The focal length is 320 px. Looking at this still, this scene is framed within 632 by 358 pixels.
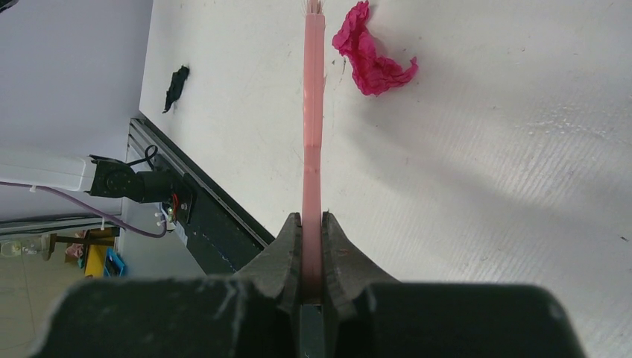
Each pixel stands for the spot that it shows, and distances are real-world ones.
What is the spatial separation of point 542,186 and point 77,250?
3.741 metres

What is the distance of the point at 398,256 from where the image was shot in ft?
0.995

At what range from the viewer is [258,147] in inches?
17.72

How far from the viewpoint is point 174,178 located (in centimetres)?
63.8

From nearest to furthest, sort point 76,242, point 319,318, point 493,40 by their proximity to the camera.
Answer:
point 493,40 < point 319,318 < point 76,242

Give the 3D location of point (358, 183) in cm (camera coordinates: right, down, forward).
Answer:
(4.4, 0.5, 33.4)

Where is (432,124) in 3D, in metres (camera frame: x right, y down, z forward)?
(0.102, -0.046, 0.278)

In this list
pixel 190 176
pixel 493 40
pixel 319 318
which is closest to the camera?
pixel 493 40

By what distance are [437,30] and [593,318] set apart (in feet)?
0.787

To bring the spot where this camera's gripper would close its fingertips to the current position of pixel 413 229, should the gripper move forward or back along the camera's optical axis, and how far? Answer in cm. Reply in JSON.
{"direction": "forward", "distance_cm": 14.3}

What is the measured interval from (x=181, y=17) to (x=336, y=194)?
19.69 inches

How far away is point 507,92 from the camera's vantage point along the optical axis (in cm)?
23.8

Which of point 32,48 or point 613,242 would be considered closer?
point 613,242

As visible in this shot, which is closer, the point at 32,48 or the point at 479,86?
the point at 479,86

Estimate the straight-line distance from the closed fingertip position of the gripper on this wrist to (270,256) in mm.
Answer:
57

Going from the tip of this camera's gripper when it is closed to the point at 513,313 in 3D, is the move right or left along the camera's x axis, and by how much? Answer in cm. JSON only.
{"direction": "right", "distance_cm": 2.1}

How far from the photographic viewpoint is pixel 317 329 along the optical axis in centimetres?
38.1

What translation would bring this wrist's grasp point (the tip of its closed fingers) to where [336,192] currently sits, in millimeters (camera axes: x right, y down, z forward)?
(25, -3, 205)

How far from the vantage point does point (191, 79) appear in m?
0.589

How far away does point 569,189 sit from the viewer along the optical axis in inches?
8.40

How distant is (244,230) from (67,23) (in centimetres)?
61.8

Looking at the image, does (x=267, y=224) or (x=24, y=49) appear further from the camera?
(x=24, y=49)

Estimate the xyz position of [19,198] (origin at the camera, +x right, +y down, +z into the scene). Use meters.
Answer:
(-0.698, 0.050, 0.752)

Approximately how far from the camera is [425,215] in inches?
11.20

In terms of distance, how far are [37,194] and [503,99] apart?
0.978 metres

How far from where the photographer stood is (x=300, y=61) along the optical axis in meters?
0.388

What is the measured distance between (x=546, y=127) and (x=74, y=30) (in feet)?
2.890
